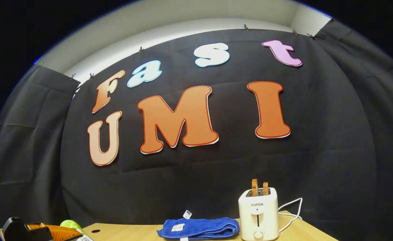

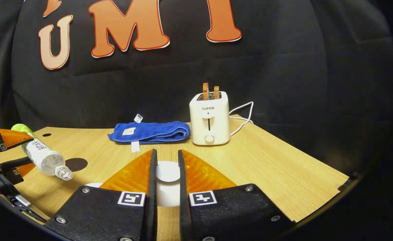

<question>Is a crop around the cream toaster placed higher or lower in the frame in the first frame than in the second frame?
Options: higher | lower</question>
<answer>lower</answer>
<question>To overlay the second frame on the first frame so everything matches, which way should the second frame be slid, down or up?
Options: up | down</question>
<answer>down</answer>
